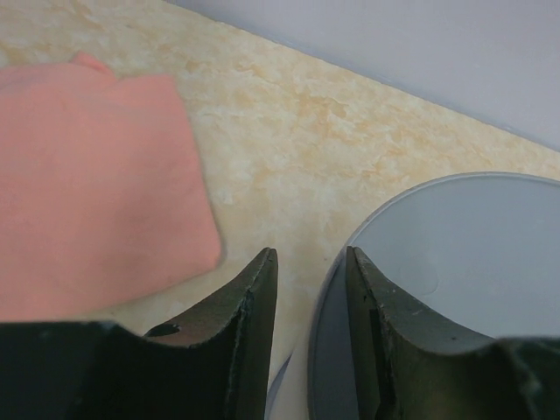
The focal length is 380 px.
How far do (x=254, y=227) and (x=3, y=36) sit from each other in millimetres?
328

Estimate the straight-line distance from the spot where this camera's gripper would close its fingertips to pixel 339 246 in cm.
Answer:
31.3

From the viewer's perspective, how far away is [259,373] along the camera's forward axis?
104 millimetres

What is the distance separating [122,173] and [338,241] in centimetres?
24.7

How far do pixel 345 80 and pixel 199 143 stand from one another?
0.253 m

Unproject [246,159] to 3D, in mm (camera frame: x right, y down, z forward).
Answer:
(-39, -60, 455)

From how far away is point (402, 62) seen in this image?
556 mm

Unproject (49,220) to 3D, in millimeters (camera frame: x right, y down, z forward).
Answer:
(-198, 9, 340)

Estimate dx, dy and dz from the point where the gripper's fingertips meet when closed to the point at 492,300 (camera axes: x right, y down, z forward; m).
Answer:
(0.082, 0.021, 0.012)

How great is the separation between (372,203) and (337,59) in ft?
0.759

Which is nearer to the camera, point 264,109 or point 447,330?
point 447,330

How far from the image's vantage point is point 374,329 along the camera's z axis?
0.282 ft

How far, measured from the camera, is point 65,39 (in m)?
0.436

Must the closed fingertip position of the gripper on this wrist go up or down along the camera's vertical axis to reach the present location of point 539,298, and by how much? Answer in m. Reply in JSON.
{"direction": "down", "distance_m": 0.021}

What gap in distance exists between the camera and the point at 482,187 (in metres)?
0.173

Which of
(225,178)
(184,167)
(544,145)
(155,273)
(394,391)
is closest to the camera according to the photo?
(394,391)

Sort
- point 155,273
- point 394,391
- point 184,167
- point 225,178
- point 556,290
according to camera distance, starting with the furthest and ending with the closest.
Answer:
point 225,178 > point 184,167 > point 155,273 > point 556,290 > point 394,391

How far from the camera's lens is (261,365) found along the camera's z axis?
10.7 cm

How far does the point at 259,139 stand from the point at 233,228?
0.402ft

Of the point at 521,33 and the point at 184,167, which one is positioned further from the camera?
the point at 521,33

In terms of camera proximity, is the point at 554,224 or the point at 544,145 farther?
the point at 544,145

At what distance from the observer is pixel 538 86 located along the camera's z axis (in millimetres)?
566

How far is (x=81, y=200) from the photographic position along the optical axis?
1.164 feet

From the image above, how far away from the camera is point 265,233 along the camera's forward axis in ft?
1.407

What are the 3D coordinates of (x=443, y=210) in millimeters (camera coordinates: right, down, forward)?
(76, 0, 169)

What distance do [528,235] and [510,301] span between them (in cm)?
3.3

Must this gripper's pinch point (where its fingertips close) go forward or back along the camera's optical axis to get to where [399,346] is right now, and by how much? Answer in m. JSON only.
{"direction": "back", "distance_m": 0.082}
